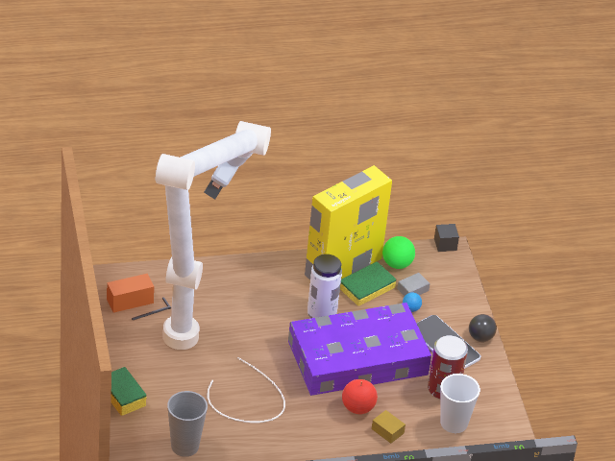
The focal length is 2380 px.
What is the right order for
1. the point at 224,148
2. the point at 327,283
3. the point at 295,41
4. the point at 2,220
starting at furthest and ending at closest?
the point at 295,41, the point at 2,220, the point at 327,283, the point at 224,148

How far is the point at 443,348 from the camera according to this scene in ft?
15.147

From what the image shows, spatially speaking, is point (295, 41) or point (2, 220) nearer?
point (2, 220)

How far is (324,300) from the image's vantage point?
15.633 ft

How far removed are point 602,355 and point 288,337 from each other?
1364mm

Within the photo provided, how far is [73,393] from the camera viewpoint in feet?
15.801

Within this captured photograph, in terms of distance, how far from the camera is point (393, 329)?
473.5 cm

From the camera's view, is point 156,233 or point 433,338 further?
point 156,233

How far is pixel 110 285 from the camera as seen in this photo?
15.678ft

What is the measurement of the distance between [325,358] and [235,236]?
4.819 feet

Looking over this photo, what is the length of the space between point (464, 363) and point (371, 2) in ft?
7.918

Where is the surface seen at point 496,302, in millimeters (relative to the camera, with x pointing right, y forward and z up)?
(476, 5993, -181)

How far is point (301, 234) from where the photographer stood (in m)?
6.120

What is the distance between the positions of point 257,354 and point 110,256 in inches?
52.93

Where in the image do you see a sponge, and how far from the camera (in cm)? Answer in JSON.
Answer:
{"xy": [367, 283], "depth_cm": 487.2}

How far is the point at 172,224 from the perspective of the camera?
443.4 cm

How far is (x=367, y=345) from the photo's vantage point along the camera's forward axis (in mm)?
4698

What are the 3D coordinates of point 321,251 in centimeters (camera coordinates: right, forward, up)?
(2.8, 482.1, -4.2)
